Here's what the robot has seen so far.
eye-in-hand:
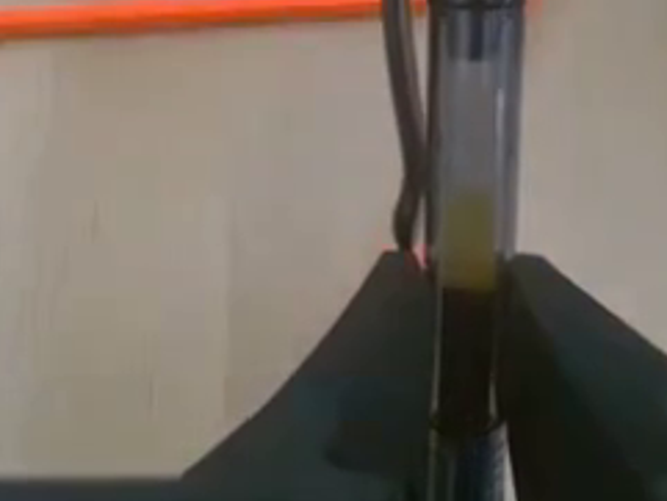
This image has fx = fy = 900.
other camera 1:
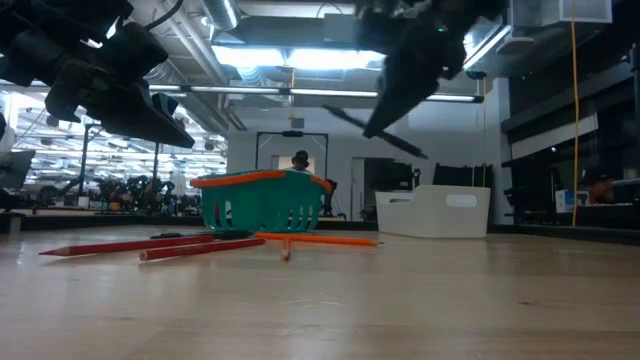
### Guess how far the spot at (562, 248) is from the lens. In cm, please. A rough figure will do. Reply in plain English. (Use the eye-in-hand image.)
24 cm from the camera.

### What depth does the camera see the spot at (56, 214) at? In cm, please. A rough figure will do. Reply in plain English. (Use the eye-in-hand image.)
Somewhere near 23 cm.

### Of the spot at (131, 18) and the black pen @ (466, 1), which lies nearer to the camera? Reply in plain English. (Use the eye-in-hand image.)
The black pen @ (466, 1) is the nearer one.

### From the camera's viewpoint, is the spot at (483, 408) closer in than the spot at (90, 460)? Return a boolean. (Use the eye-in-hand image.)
true

